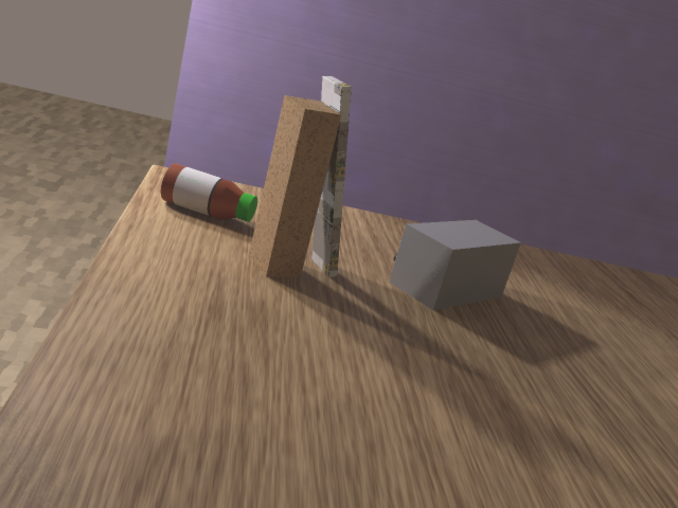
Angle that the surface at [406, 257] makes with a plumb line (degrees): 0 deg
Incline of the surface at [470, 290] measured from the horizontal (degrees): 90 deg
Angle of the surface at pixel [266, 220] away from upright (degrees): 0 deg
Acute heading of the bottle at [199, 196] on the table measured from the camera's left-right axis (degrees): 15 deg
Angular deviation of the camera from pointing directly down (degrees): 70 deg
